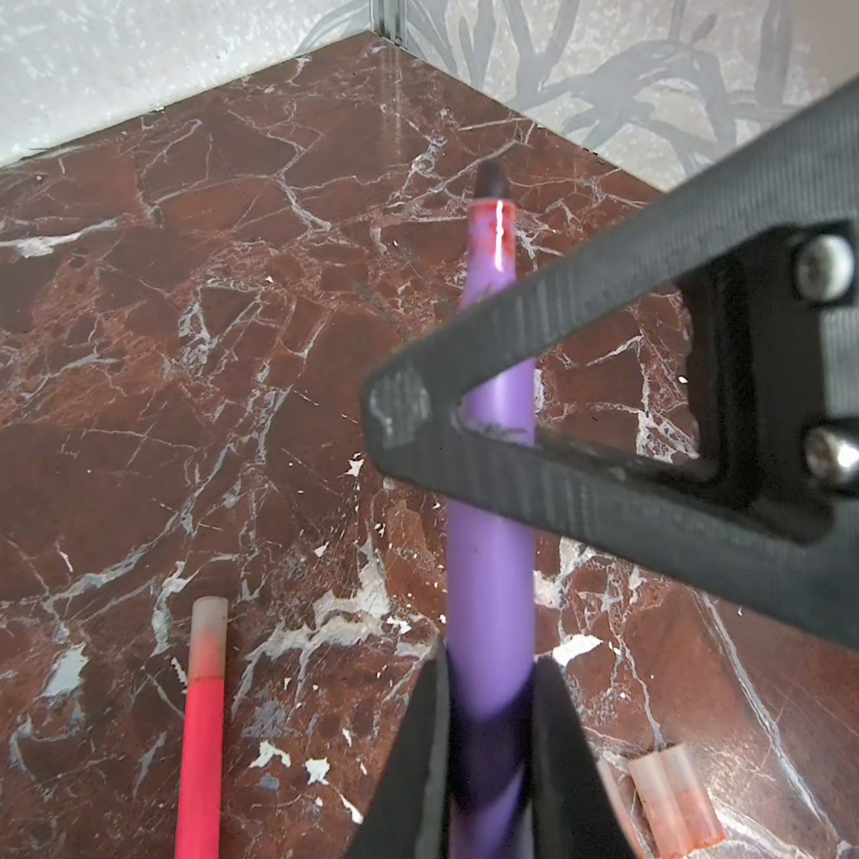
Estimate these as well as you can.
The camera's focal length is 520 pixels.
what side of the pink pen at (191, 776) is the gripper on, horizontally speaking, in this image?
Right

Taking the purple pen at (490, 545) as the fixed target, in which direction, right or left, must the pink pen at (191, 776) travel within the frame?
Right

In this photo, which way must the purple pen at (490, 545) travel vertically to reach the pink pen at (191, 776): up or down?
Down

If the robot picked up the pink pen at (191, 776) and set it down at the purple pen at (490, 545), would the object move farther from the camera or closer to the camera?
Closer

